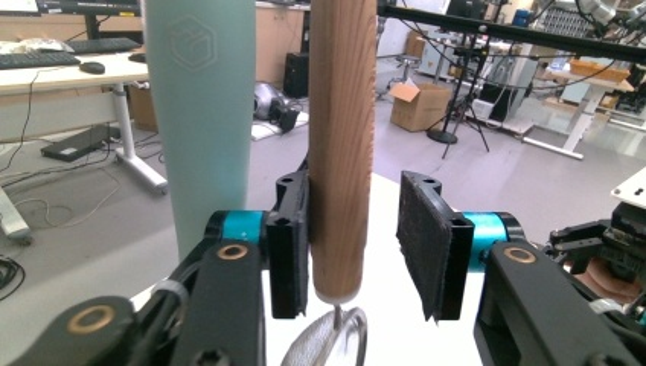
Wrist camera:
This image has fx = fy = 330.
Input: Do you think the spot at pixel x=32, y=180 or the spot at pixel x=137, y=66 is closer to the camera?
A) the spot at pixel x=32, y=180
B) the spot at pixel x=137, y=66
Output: B
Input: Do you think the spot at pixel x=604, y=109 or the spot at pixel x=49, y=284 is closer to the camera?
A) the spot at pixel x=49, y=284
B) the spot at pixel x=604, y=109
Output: A
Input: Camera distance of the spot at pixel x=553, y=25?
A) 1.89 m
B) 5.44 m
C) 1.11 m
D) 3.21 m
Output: D
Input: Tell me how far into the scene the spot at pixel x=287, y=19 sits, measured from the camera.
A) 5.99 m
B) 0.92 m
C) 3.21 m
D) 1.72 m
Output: C
